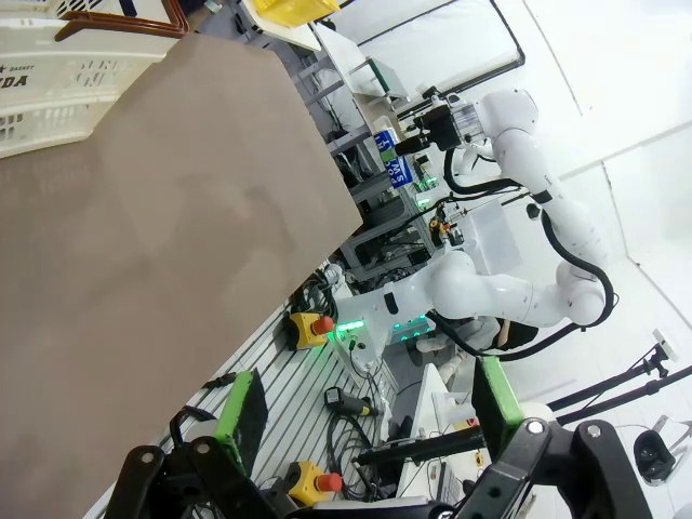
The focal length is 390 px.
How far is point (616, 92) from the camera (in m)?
3.31
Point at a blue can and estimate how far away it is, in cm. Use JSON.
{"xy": [397, 167], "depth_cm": 82.5}
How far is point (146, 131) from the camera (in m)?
0.51
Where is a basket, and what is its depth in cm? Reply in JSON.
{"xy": [68, 60], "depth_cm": 23.8}
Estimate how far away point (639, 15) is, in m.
2.81
